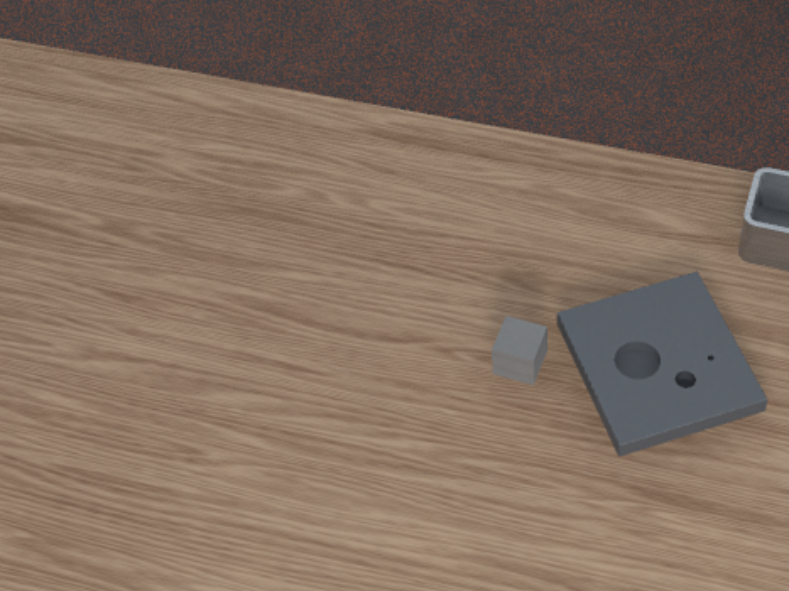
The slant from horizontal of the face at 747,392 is 0°.
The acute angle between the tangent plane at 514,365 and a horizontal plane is 89°.
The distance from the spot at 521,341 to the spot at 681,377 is 4 inches.
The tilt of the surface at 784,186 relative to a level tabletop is 90°.
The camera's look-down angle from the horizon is 53°.
